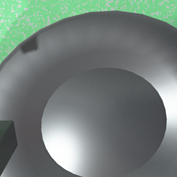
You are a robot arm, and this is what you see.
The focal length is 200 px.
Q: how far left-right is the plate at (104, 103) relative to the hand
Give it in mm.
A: 4 mm to the right.
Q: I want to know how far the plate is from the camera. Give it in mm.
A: Approximately 173 mm.
